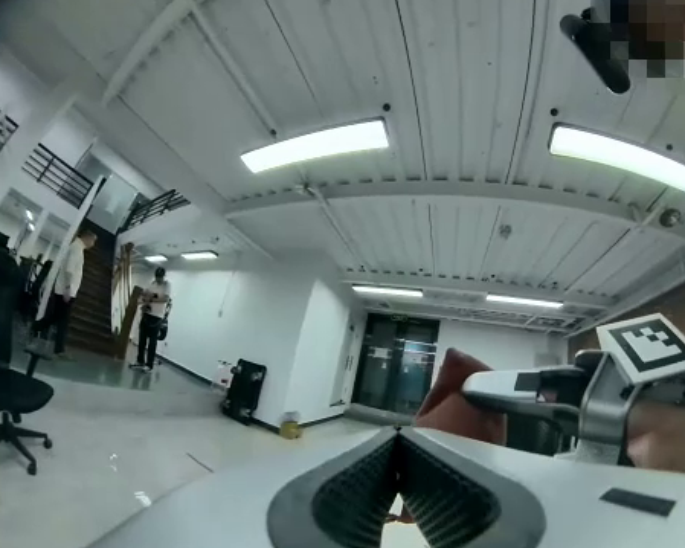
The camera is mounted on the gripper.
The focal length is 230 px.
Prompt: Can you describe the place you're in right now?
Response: I'm in a large indoor space with white walls, a pale shiny floor and a ribbed white ceiling. A couple of people are standing off to the left near a staircase, and there's a dark glass doorway at the back. My gripper is at the bottom of the view.

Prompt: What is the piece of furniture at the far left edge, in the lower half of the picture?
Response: It's a black office chair on a wheeled base.

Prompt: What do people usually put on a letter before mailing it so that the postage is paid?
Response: A postage stamp.

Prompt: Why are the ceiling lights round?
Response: They aren't round; they're long rectangles.

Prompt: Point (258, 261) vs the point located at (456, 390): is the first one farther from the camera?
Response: yes

